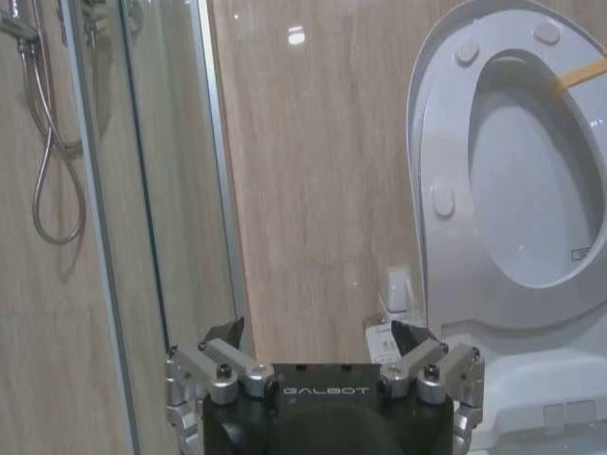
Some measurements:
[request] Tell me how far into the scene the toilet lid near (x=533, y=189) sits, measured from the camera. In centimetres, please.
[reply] 56.3 centimetres
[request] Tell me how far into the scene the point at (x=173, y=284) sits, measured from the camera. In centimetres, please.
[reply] 52.6 centimetres
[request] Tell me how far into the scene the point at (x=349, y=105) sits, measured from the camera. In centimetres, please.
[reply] 87.7 centimetres
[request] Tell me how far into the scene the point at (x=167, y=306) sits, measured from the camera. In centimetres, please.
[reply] 49.2 centimetres
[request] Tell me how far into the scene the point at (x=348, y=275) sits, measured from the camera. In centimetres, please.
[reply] 88.1 centimetres
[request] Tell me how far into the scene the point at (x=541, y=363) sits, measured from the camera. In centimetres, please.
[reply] 50.6 centimetres
